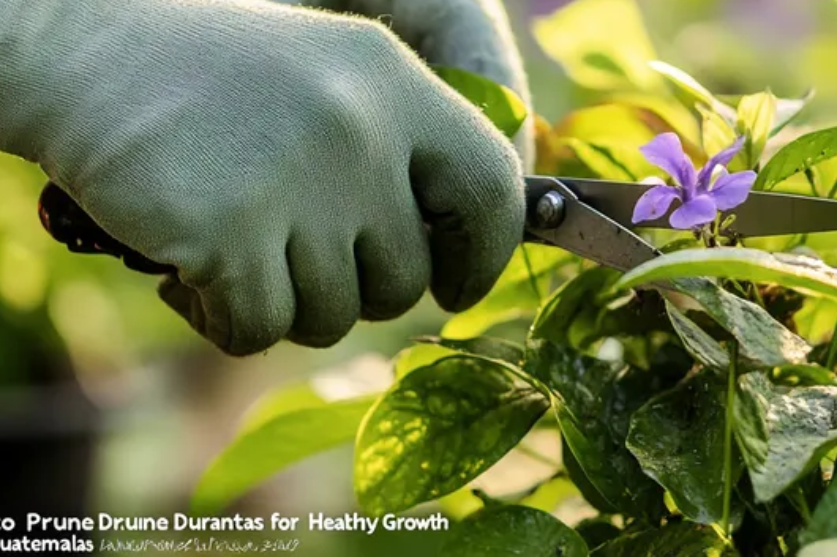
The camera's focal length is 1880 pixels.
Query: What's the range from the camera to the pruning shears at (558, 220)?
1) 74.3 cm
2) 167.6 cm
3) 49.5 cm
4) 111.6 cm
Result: 3
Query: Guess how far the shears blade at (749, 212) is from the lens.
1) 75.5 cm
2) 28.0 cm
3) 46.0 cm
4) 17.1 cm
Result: 3
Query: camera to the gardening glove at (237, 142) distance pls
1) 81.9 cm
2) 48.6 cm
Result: 2
